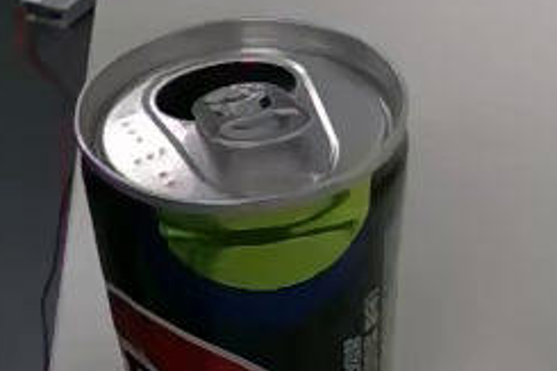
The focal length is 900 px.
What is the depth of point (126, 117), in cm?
14.3
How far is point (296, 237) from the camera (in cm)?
12.5
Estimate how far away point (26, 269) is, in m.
1.38
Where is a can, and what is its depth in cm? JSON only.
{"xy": [239, 310], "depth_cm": 13.1}
